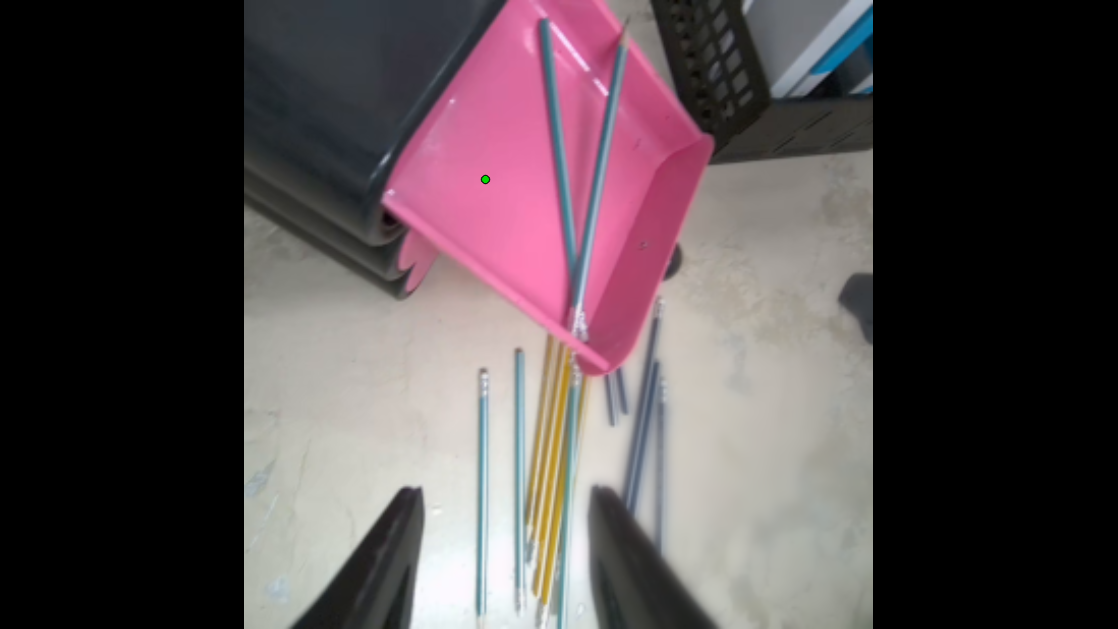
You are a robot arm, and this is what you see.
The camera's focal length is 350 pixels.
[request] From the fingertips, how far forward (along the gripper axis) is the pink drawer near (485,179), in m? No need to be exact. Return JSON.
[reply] {"answer_m": 0.14}
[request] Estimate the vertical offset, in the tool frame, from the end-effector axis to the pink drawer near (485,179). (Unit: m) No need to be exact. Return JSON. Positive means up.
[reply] {"up_m": 0.06}
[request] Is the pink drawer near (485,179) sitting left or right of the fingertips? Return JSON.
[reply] {"answer": "left"}
